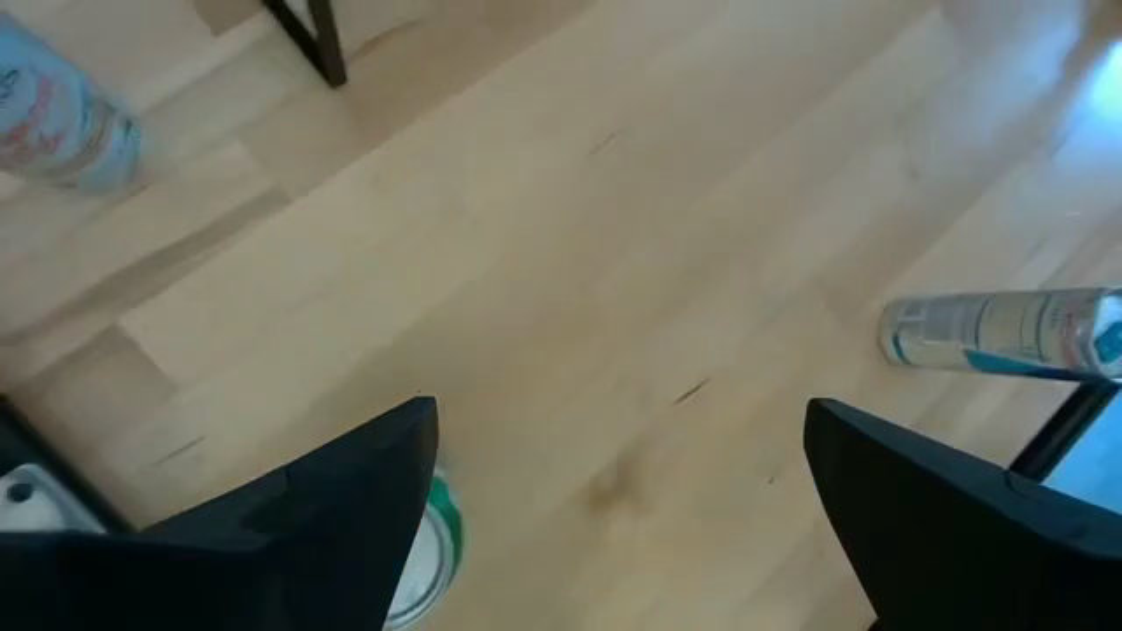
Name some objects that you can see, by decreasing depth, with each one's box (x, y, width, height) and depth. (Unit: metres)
1. black metal frame: [1008, 382, 112, 100], 0.471 m
2. black metal frame: [261, 0, 86, 88], 0.294 m
3. clear plastic bottle: [0, 14, 140, 177], 0.226 m
4. green and white can: [384, 470, 81, 159], 0.220 m

